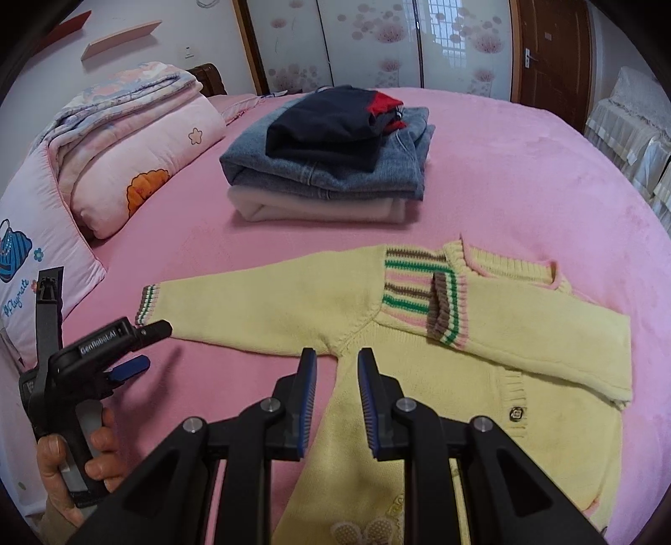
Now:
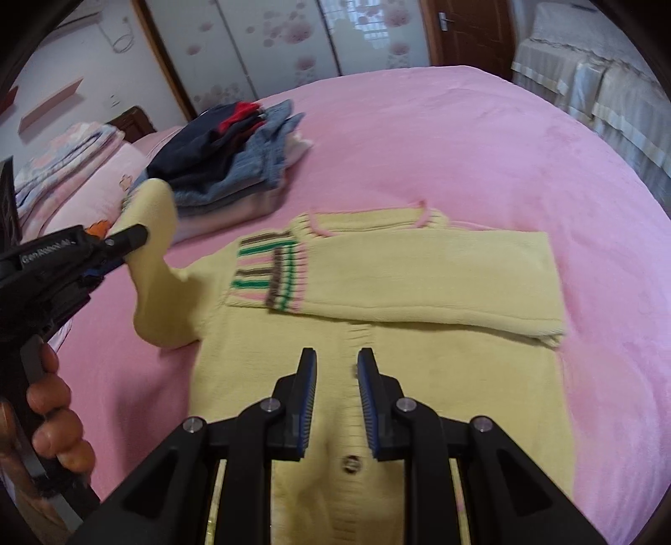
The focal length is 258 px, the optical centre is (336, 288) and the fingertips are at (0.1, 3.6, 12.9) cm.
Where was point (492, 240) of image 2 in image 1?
[598, 315]
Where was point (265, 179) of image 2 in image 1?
[416, 189]
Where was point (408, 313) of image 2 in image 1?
[547, 368]
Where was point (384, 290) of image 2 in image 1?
[534, 344]
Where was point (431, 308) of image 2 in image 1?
[561, 366]
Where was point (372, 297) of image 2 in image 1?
[524, 348]
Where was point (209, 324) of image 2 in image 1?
[353, 341]
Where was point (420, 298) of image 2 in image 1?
[557, 356]
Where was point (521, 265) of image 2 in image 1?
[613, 340]
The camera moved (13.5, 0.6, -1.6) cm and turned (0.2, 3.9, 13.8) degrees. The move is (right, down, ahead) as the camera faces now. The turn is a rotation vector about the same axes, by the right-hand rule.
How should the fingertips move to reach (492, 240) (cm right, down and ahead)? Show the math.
Match in image 1: (598, 315)
Lens distortion: too large to triangulate
Estimated depth ≈ 21.4 cm
Right of the camera ≈ 15.1 cm
Down from the camera ≈ -4.7 cm
From the fingertips = (right, down, depth) - fingertips = (15.1, -4.7, 21.4) - (0.1, 3.6, 12.9) = (15.0, -8.3, 8.5) cm
Is that point where the fingertips would close? no
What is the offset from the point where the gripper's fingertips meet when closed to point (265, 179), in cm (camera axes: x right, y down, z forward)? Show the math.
Match in image 1: (416, 189)
Lens distortion: too large to triangulate
Estimated depth ≈ 30.4 cm
Right of the camera ≈ -9.3 cm
Down from the camera ≈ -14.2 cm
From the fingertips = (right, down, depth) - fingertips = (-9.3, -14.2, 30.4) - (0.1, 3.6, 12.9) = (-9.4, -17.8, 17.5) cm
Is that point where the fingertips would close? no
